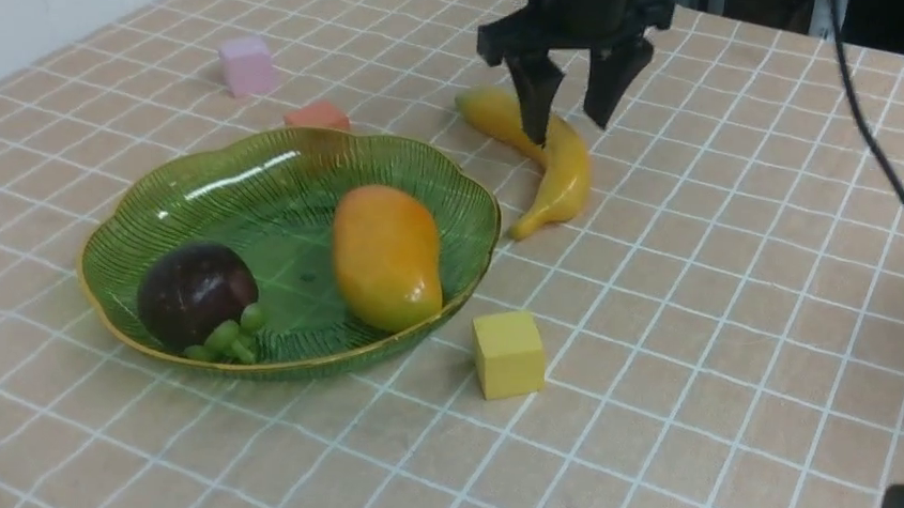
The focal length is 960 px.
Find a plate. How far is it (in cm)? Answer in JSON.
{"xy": [229, 191], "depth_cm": 67.8}
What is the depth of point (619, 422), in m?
0.554
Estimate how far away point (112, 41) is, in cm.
93.5
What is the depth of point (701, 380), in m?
0.584
